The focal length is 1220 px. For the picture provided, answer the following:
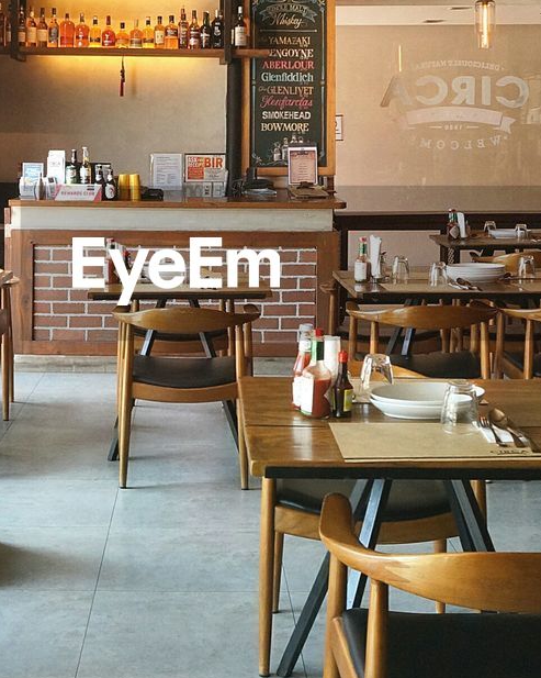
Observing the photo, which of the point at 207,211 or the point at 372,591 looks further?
the point at 207,211

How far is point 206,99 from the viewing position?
362 inches

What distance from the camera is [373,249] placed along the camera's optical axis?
5.87 m

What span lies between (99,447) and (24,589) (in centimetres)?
182

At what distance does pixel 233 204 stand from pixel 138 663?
4.56m

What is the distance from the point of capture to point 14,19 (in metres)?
8.27

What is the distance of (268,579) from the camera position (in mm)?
3087

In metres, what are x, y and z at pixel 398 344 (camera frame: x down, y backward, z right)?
(0.02, -5.83, 0.60)

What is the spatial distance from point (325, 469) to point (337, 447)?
144 millimetres

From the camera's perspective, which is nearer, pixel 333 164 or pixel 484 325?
pixel 484 325

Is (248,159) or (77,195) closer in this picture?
(77,195)

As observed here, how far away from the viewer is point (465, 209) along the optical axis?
10902 millimetres

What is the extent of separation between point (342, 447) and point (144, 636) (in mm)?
1132

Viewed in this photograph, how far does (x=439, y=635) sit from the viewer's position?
223 cm

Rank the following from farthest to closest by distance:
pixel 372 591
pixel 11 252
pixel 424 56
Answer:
1. pixel 424 56
2. pixel 11 252
3. pixel 372 591

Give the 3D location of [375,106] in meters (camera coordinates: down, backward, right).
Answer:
(-2.07, -10.84, 0.94)

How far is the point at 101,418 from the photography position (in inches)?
241

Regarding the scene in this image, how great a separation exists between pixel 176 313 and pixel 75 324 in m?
2.88

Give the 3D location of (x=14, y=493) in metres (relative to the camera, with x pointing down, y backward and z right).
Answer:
(0.60, -4.75, -1.00)

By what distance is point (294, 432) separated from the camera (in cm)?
270

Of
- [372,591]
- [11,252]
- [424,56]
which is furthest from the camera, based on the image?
[424,56]

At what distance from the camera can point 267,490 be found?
308 centimetres

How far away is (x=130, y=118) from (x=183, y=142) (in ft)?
1.47
